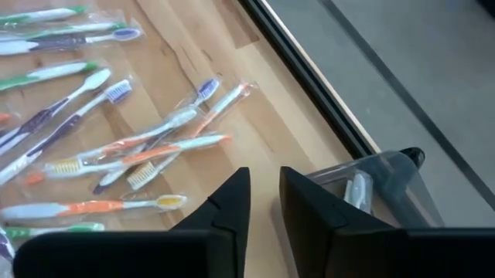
[request] Estimate the left/right move needed to align the gripper with the green-bristled toothbrush at (50,72).
[reply] Left by 9.3 inches
[request] sideways offset the green-and-white toothbrush at (56,14) vs gripper
[reply] Left by 9.9 inches
[request] I'm the arm. In my wrist camera, how far is the green-and-white toothbrush at (56,14) above or below where I'm pointing?
[reply] Up by 3.6 inches
